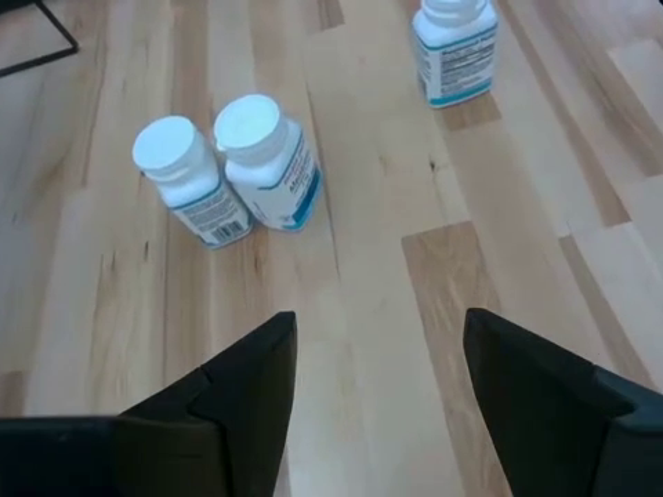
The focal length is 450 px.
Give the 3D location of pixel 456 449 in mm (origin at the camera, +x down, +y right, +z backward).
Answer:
(102, 63, -223)

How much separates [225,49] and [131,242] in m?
0.206

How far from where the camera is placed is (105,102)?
0.422 meters

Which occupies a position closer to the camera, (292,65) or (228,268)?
(228,268)

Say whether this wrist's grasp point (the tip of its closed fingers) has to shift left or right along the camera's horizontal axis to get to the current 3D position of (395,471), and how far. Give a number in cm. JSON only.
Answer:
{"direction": "right", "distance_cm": 2.1}

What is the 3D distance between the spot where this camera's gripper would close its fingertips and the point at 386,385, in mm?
148

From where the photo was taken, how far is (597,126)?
0.291 meters

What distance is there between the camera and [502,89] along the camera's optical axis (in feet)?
1.062

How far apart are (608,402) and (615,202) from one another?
248 mm

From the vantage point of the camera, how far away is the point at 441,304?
0.853 feet

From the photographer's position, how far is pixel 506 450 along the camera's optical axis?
8.4 cm

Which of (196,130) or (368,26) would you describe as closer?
(196,130)

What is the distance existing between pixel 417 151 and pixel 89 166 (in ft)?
0.911

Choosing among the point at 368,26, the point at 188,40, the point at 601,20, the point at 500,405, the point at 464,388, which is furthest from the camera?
the point at 188,40

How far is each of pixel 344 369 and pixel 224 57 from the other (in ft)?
1.018

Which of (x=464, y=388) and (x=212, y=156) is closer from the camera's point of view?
(x=464, y=388)

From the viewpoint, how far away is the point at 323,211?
30.9 centimetres

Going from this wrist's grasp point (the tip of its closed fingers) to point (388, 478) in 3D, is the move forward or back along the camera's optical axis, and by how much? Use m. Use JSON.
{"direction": "forward", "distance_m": 0.115}

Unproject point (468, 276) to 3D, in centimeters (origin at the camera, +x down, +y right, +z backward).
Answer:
(1.7, 8.2, -26.4)

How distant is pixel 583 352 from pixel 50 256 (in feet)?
1.219

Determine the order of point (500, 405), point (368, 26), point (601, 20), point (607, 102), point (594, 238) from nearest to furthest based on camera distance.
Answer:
point (500, 405), point (594, 238), point (607, 102), point (601, 20), point (368, 26)

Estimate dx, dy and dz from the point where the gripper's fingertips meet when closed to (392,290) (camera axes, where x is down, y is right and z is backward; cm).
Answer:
(0.5, 2.5, -16.1)

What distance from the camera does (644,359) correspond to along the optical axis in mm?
222

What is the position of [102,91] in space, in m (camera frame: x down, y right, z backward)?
(-0.150, -0.219, -0.431)

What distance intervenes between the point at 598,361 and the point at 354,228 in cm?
15.9

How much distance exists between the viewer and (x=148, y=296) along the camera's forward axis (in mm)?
309

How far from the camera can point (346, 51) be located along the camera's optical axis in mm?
381
